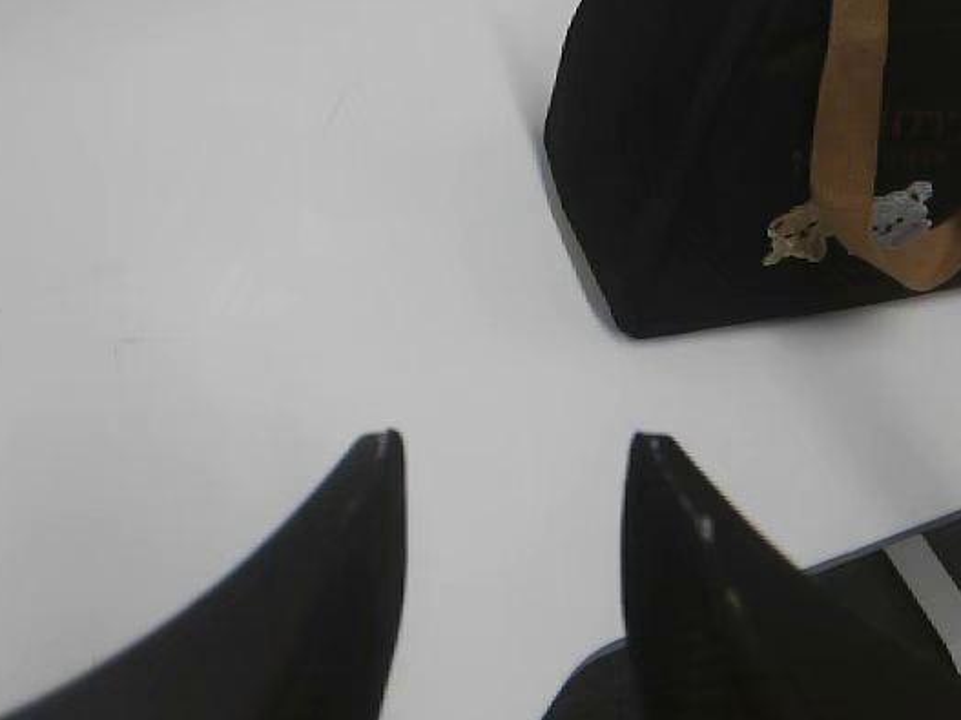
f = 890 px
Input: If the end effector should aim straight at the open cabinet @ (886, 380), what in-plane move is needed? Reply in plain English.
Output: I can't see the open cabinet here.
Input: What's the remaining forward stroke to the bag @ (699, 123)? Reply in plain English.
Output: Close to 6.2in.
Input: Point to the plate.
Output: I don't see any plate in this image.
